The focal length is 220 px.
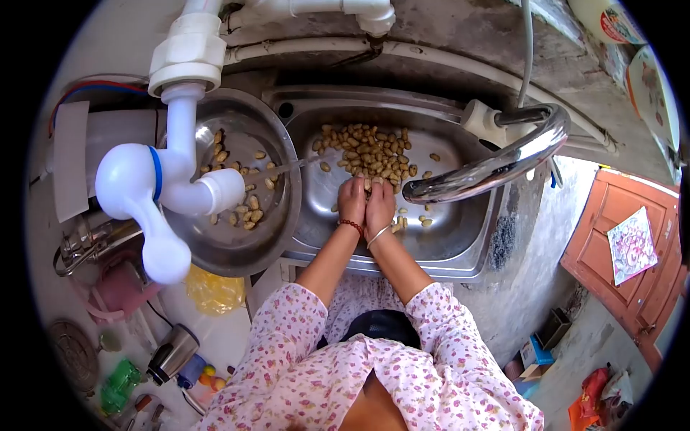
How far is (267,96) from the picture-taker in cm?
36.2

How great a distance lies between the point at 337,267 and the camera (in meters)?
0.395

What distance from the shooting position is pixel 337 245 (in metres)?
0.400

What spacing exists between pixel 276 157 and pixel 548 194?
1.607m

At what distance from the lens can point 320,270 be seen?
1.235 feet

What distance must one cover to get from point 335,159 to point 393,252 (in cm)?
31.4

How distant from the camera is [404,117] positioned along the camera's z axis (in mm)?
530

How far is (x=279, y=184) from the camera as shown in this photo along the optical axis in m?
0.407

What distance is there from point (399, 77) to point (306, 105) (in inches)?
7.80

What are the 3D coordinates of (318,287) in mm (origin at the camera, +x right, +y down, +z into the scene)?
(-73, 122, 362)

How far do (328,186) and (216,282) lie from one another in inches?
14.88

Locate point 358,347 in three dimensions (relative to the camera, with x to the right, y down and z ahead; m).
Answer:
(-0.003, 0.172, 0.252)

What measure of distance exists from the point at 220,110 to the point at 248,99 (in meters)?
0.182

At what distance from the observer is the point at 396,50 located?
221 millimetres

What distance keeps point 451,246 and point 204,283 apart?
0.575 m

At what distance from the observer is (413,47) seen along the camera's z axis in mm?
214

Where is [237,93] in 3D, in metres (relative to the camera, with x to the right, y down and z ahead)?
(-0.200, -0.198, 0.280)

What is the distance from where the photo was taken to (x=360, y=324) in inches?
19.20
